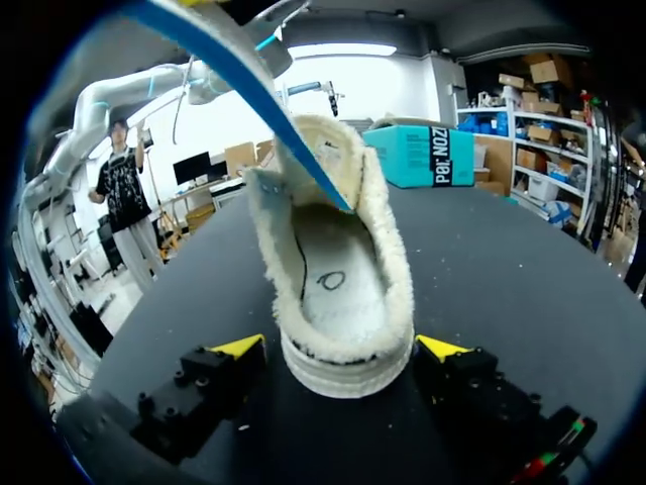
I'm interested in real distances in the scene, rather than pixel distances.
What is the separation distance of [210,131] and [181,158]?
2.089 feet

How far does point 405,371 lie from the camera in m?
0.100

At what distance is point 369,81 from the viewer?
2.504 metres

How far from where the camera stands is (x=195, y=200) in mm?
2767

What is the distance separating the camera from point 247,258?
245mm

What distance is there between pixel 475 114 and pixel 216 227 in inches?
150.59

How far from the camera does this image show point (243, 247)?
0.905ft

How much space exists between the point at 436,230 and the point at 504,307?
0.146 meters

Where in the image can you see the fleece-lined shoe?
[337,274]

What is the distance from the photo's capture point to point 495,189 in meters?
1.457

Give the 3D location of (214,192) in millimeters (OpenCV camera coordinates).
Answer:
(-840, -450, 1225)

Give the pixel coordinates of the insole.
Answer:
(242, 77)

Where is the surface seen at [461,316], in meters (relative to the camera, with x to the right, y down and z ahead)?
(0.089, 0.042, 0.128)

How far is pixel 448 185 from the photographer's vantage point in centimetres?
45.1

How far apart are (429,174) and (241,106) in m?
3.254

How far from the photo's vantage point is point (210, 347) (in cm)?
12.9

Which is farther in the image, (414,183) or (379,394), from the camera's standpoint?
(414,183)

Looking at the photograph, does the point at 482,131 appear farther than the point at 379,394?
Yes

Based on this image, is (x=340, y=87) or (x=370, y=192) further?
(x=340, y=87)
